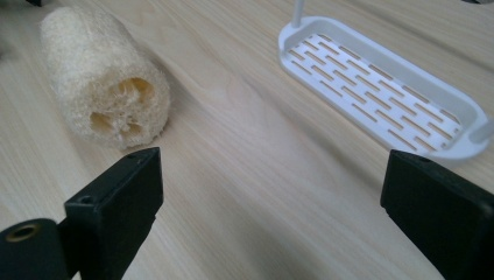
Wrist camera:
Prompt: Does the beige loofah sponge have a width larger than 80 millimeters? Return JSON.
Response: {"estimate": false}

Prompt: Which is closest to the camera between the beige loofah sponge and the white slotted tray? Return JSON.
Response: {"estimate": "beige loofah sponge"}

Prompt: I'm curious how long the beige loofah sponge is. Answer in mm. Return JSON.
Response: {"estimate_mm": 102}

